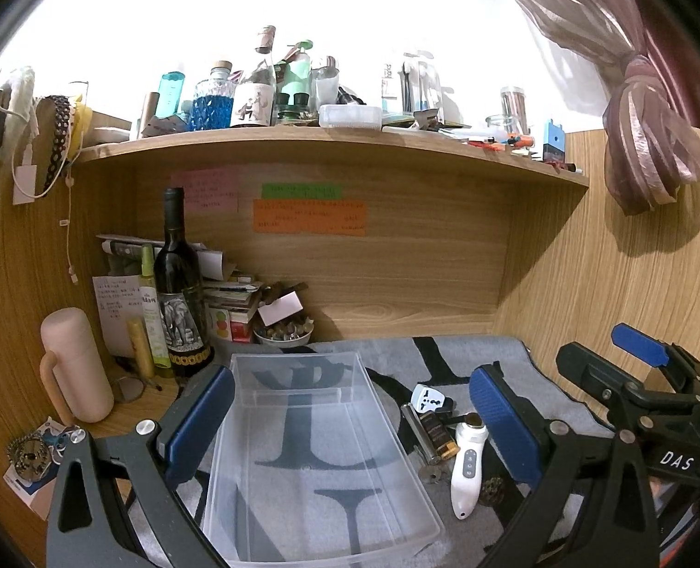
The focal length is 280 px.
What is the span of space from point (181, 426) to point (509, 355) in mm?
557

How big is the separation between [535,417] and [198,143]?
356mm

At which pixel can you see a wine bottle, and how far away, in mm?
[180,289], 323 mm

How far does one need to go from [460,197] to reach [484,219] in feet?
0.240

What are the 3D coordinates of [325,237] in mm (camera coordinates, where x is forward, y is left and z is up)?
(520, 45, 86)

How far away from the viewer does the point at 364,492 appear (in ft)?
0.756

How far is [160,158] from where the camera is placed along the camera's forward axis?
1.071 ft

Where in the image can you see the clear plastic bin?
(316,454)

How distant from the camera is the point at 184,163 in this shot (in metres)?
0.412

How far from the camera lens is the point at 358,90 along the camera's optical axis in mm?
455

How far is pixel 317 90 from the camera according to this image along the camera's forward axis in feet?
1.128

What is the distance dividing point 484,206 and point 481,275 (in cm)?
15.0

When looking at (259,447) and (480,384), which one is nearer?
(480,384)

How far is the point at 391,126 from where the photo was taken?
29.4 centimetres

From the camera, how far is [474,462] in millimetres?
243

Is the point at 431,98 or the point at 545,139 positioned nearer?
the point at 545,139

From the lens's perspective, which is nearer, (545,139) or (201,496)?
(201,496)

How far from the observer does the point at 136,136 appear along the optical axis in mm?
263

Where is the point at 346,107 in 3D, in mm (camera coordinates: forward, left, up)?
(242, 4, 175)
